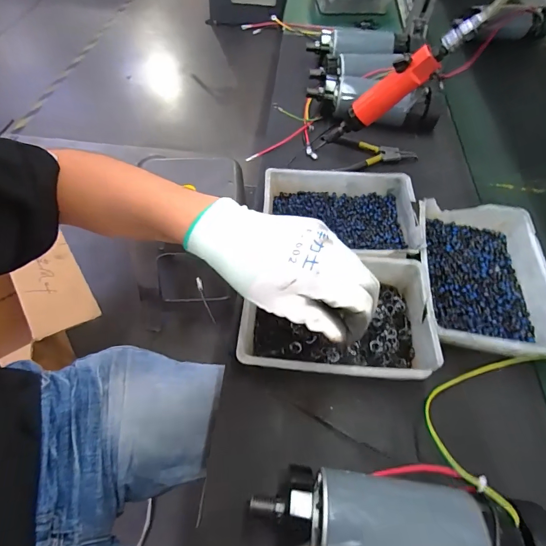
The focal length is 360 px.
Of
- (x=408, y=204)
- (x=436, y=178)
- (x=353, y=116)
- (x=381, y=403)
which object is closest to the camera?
(x=381, y=403)

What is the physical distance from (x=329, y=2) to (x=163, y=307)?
3.264 feet

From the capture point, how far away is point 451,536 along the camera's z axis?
296 mm

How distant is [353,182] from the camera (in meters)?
0.535

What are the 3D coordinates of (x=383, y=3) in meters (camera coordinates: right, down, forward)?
(0.295, -0.721, 0.924)

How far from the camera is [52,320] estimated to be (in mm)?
847

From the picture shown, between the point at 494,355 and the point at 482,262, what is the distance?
12.8cm

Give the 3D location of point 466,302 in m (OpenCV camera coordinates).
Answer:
(0.241, 0.033, 0.466)

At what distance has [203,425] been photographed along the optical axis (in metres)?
0.506

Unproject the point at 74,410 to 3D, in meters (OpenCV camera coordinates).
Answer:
(-0.259, 0.177, 0.478)

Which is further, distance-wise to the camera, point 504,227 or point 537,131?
point 537,131

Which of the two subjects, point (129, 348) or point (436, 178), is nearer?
point (129, 348)

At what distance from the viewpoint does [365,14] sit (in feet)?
3.115

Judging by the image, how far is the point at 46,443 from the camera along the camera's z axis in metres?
0.435

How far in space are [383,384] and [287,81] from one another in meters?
0.699

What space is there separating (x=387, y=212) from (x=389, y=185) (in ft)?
0.130

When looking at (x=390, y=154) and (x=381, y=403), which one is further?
(x=390, y=154)

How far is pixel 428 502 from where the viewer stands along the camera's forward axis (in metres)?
0.313

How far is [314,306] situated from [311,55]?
69.9 cm

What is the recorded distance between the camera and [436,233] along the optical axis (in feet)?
1.700

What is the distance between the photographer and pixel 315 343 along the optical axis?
0.421 m

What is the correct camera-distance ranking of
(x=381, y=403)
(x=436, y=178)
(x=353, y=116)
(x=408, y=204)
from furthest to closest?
(x=436, y=178)
(x=353, y=116)
(x=408, y=204)
(x=381, y=403)

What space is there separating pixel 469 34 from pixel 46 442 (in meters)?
0.715
